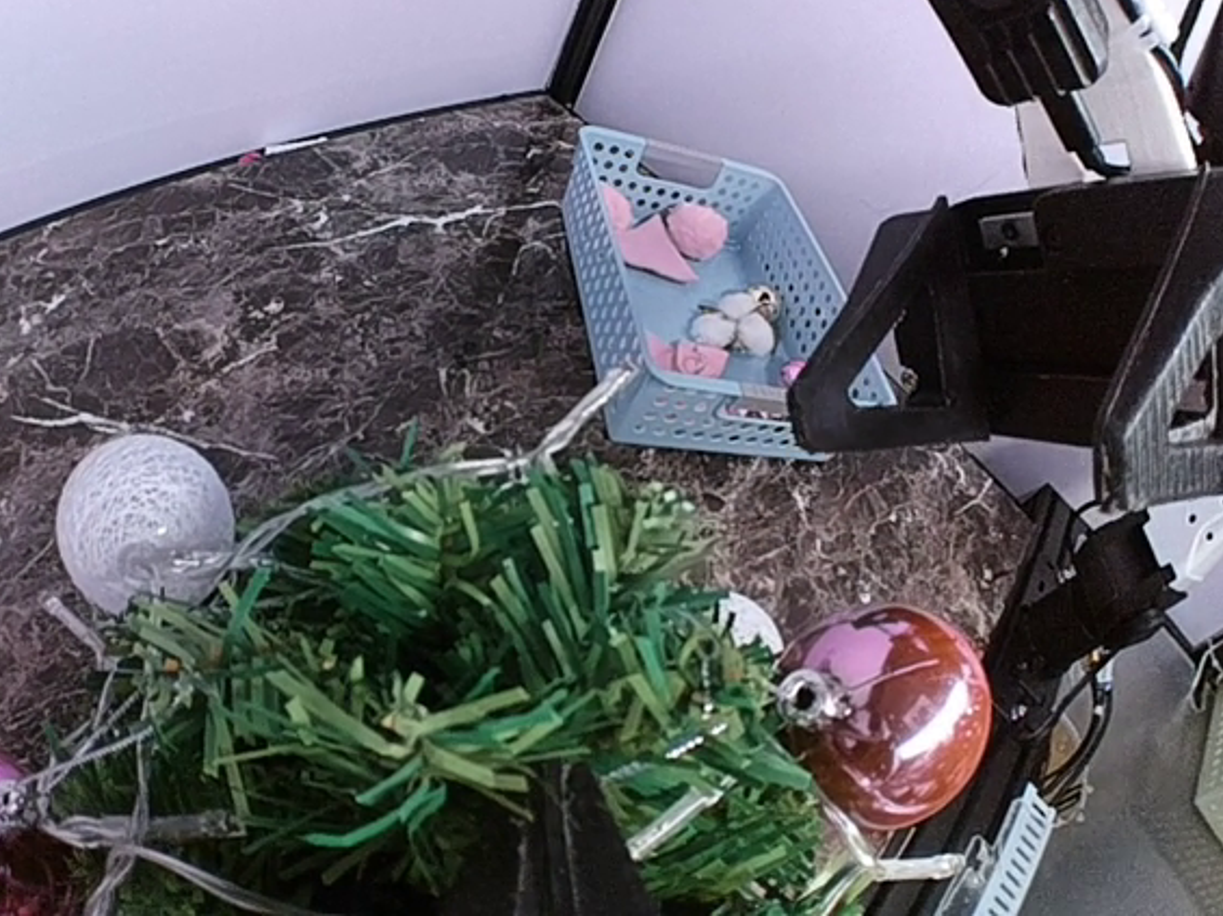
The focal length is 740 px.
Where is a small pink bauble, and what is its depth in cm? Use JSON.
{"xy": [700, 228], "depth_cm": 65.0}
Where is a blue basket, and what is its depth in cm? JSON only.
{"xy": [665, 408], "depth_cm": 46.9}
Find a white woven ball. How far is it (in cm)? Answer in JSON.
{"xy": [146, 503], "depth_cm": 16.6}
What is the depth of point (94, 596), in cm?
16.3
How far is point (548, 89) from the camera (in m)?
0.874
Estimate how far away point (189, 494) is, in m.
0.173
